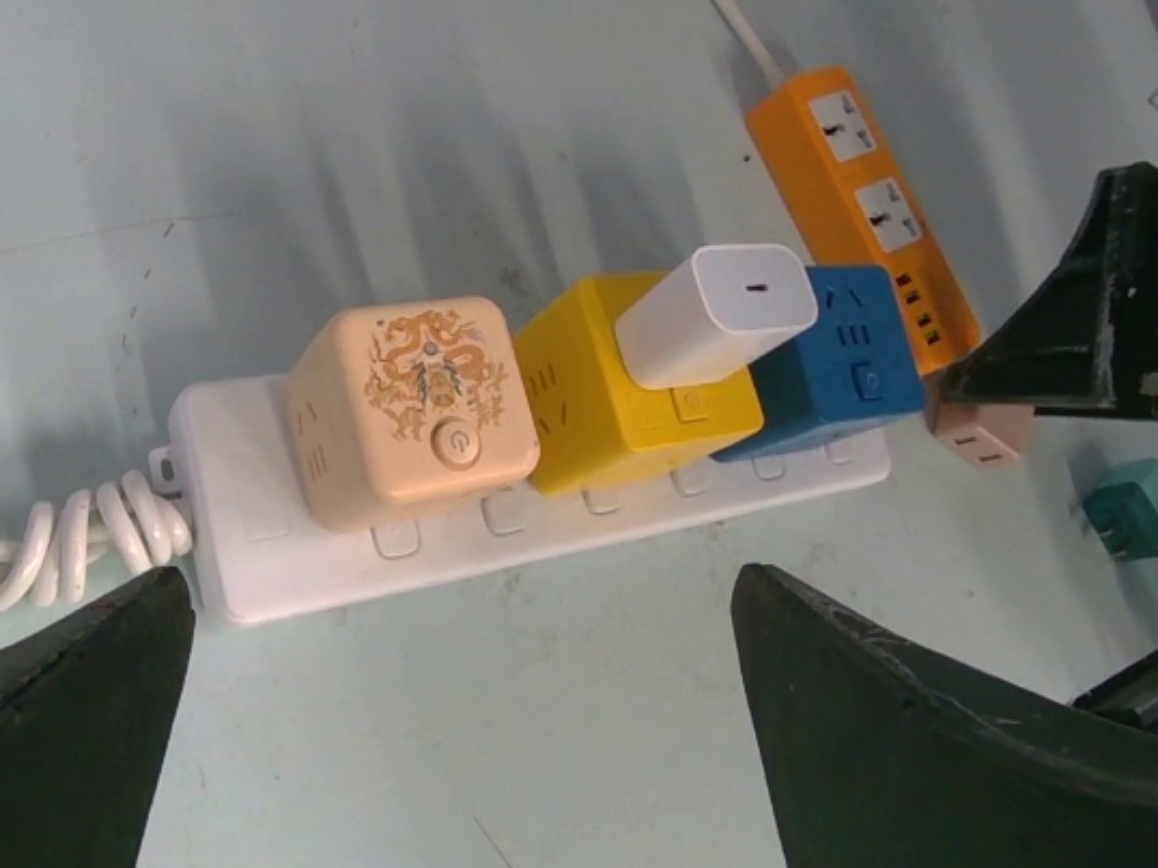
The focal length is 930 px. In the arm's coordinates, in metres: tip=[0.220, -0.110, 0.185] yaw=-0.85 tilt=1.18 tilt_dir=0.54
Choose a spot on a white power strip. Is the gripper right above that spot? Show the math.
White power strip: pixel (283, 567)
Where the gripper would land: (252, 652)
Gap right in the picture: about 0.002 m
Gap up in the picture: about 0.025 m
Picture right, in the arm's axes = (cos(yaw), sin(yaw)) = (cos(-0.85), sin(-0.85)) = (0.660, -0.751)
Picture up, in the arm's axes = (-sin(yaw), cos(yaw)) = (0.751, 0.660)
Move = gap right * picture right + gap up * picture up = 0.002 * (0.660, -0.751) + 0.025 * (0.751, 0.660) = (0.020, 0.015) m
Target = tip + move = (0.220, -0.110) + (0.020, 0.015) = (0.240, -0.095) m
Length of the move = sqrt(0.020^2 + 0.015^2) = 0.025 m
Lined up (within 0.02 m)? 0.025 >= 0.02, so no
